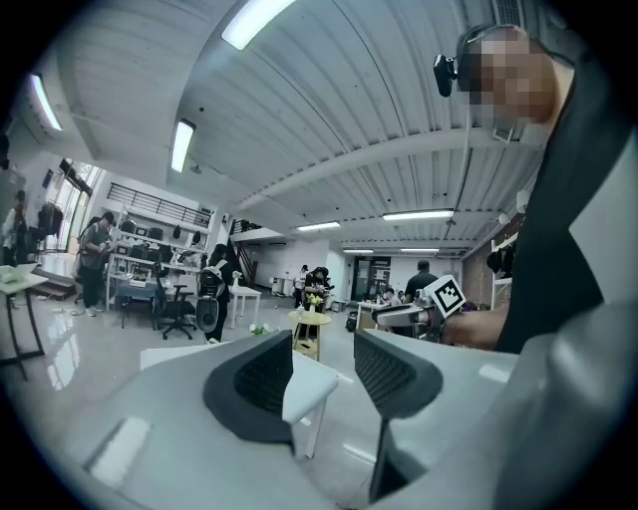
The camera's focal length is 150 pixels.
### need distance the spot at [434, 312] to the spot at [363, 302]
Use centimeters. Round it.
About 366 centimeters

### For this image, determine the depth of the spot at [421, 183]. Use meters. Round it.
About 2.00 meters

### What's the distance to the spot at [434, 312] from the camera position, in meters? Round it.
About 0.25 meters

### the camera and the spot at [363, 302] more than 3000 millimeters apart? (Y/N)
Y

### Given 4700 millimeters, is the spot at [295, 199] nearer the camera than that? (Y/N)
Y

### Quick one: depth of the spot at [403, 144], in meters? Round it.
About 1.31 meters

